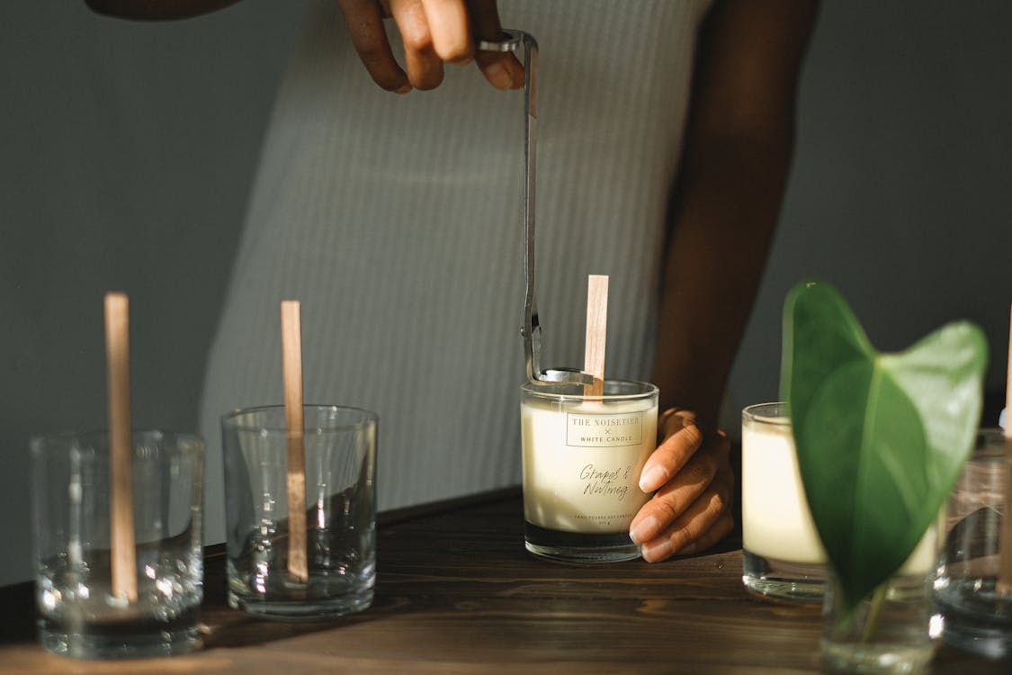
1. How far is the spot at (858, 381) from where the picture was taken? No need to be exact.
approx. 0.68 meters
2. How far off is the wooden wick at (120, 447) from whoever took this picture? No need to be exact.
approx. 0.71 meters
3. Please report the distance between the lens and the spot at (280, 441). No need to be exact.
approx. 0.76 meters
